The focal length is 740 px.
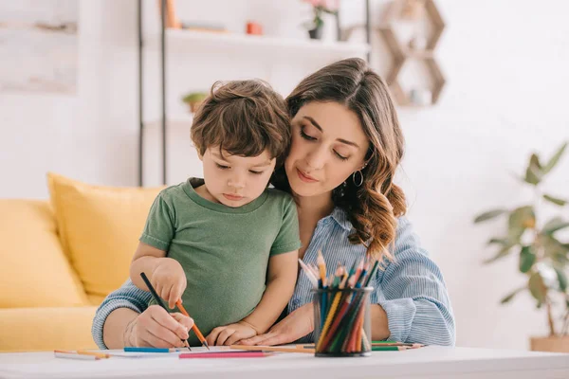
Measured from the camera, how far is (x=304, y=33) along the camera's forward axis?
3.83m

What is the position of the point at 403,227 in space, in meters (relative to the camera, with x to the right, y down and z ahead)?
(0.25, 0.08, 1.56)

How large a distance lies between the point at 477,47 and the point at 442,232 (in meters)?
1.09

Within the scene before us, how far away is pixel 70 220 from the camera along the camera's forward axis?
2703mm

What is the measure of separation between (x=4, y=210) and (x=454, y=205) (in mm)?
2477

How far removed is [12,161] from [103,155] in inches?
15.9

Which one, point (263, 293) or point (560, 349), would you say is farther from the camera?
point (560, 349)

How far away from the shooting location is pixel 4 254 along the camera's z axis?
2.46 meters

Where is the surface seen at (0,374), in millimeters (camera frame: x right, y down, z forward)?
(-310, 202, 809)

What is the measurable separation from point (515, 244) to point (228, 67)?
175cm

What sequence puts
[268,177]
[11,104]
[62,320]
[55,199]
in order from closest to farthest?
[268,177] < [62,320] < [55,199] < [11,104]

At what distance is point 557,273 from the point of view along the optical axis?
372cm

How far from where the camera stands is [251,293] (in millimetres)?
1281

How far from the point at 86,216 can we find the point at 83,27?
116 cm

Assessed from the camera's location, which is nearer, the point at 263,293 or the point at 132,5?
the point at 263,293

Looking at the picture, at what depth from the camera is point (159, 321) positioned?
3.56 ft

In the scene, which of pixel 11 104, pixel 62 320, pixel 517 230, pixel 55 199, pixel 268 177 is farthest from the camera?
pixel 517 230

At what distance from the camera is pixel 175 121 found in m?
3.41

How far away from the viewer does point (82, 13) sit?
3449 millimetres

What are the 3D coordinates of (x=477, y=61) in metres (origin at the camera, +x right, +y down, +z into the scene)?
(1.11, -0.74, 4.25)

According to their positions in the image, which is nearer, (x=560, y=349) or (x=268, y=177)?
(x=268, y=177)

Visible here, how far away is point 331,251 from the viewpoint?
1.51 metres

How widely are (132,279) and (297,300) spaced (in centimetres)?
35
